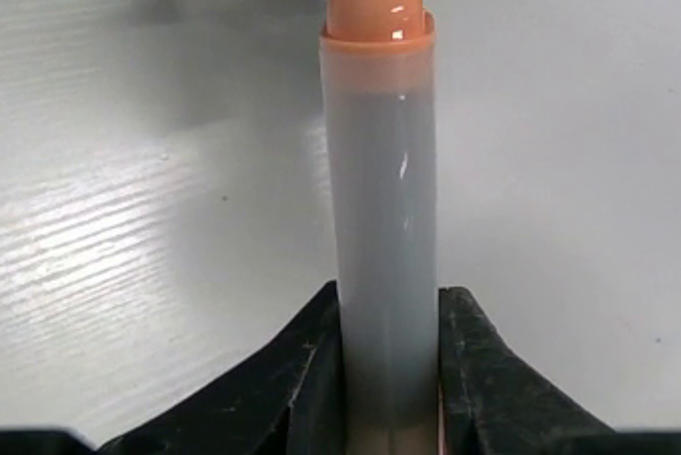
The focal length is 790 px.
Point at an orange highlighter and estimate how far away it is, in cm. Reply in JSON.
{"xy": [375, 41], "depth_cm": 9.0}
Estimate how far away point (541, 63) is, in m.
0.423
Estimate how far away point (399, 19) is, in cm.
9.0
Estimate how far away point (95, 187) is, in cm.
28.9
